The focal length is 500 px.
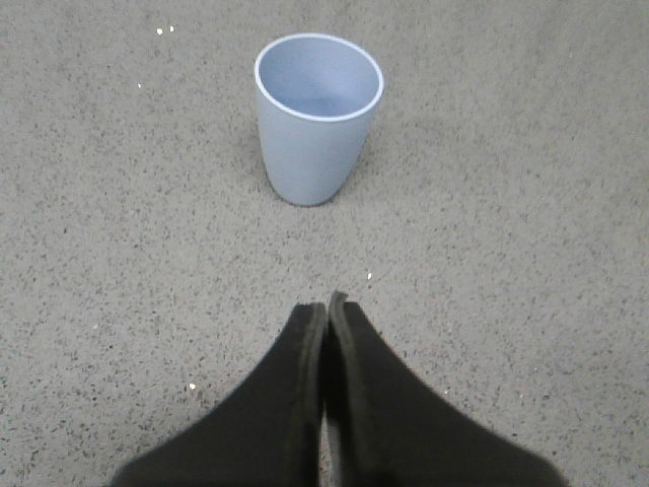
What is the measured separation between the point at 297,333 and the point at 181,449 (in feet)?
0.137

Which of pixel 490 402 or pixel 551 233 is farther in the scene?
pixel 551 233

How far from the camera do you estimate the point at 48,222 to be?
34.2cm

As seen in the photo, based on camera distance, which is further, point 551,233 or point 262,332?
point 551,233

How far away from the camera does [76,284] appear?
0.320 metres

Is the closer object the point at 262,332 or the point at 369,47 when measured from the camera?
the point at 262,332

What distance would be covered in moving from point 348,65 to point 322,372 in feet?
0.852

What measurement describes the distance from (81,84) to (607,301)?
1.454 ft

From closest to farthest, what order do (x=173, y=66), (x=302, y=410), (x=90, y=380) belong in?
(x=302, y=410)
(x=90, y=380)
(x=173, y=66)

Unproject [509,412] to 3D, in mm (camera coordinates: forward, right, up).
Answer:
(306, 112, -117)

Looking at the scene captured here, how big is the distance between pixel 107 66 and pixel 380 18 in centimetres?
27.1

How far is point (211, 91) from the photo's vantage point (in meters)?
0.430

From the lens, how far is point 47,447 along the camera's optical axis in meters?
0.267

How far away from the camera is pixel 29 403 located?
278mm

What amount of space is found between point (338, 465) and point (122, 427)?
0.754 feet

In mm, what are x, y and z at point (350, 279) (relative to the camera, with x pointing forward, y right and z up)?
(345, 17, -41)

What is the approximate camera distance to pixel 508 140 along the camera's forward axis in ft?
1.440

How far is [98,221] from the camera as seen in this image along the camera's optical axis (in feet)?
1.137

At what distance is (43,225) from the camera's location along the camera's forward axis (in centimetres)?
34.0

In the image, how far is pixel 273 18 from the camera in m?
0.498

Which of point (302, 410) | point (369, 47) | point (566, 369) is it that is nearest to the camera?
point (302, 410)

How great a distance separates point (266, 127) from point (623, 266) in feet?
0.934

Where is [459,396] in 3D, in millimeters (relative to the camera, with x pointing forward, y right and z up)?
(308, 83, -108)
